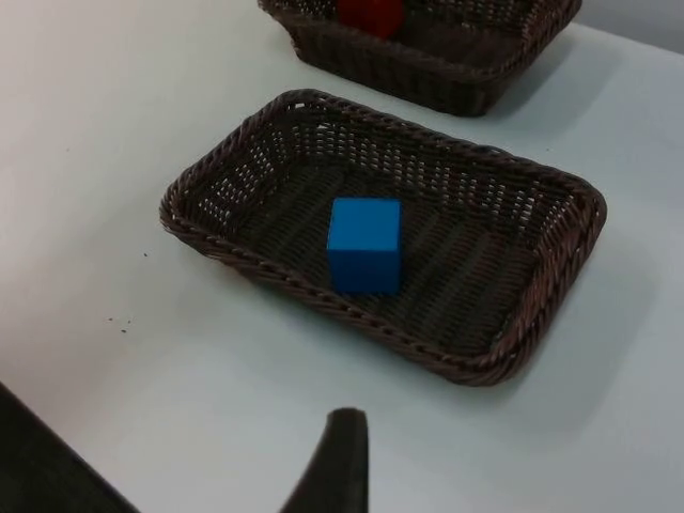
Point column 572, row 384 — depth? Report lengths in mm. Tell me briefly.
Around 438 millimetres.
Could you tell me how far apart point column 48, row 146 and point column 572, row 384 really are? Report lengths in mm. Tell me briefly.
Just about 525 millimetres.
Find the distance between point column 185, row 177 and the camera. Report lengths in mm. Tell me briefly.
Point column 185, row 177 sits about 505 millimetres away.
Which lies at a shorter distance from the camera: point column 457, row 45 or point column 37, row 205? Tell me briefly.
Point column 37, row 205 is closer to the camera.
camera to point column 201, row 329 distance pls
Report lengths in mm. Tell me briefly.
Maybe 486 millimetres.
